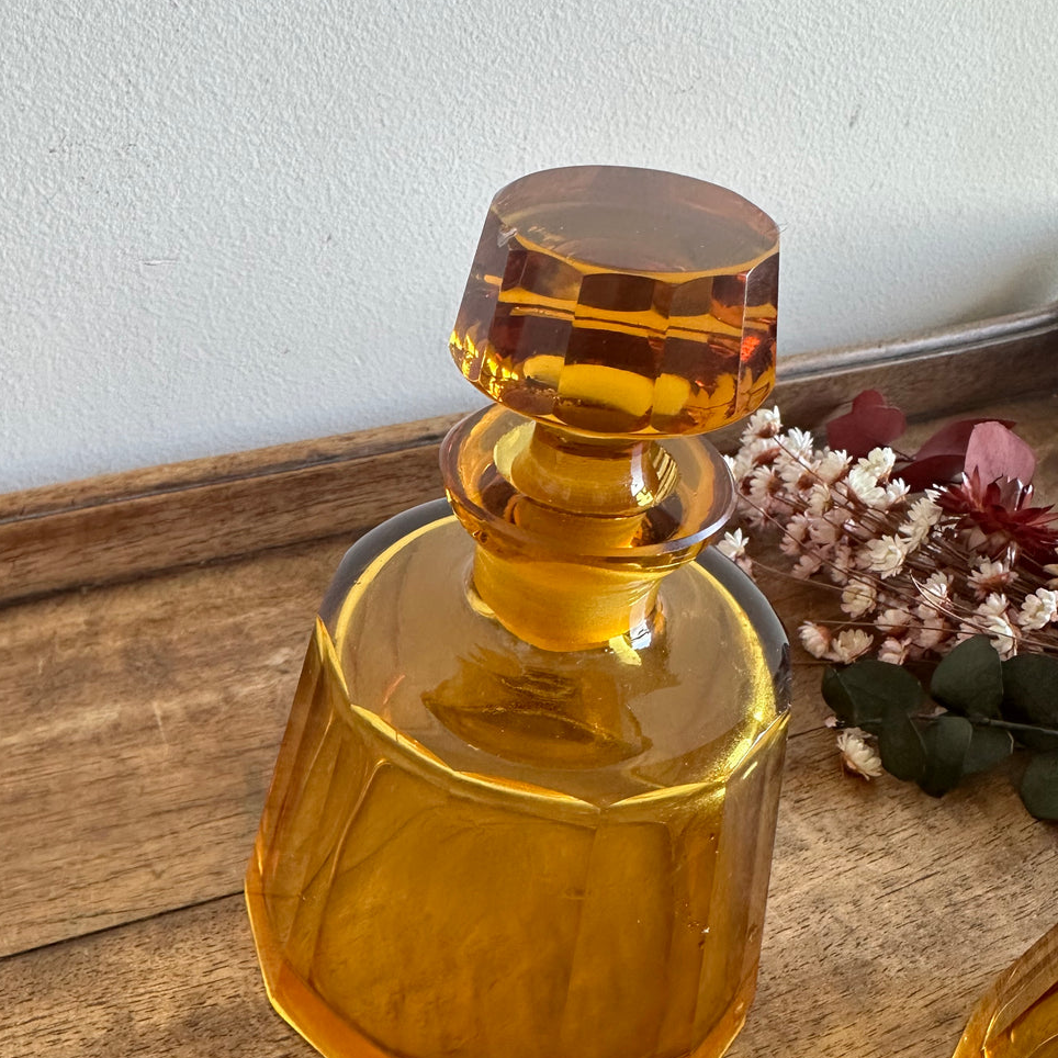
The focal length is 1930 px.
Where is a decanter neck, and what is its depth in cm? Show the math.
Position in the image: (577, 524)
Endpoints: (454, 510), (713, 533)
Apparent size = sqrt((713 - 454)**2 + (533 - 510)**2) = 260 px
Real size ~ 4.7 cm
Depth = focal length * real size / apparent size = 1930 * 4.7 / 260 = 34.9 cm
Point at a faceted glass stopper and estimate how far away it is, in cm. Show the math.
Position in the image: (620, 302)
Endpoints: (465, 296), (775, 312)
Apparent size = sqrt((775 - 465)**2 + (312 - 296)**2) = 310 px
Real size ~ 5.1 cm
Depth = focal length * real size / apparent size = 1930 * 5.1 / 310 = 31.8 cm
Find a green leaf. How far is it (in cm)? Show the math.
Position in the image: (871, 693)
Endpoints: (823, 691), (925, 696)
Apparent size = sqrt((925 - 823)**2 + (696 - 691)**2) = 102 px
Real size ~ 2.6 cm
Depth = focal length * real size / apparent size = 1930 * 2.6 / 102 = 49.2 cm
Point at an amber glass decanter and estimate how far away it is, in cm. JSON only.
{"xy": [548, 697], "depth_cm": 36.2}
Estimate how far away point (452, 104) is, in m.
0.49
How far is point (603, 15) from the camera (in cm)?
48.6
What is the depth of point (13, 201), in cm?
45.3
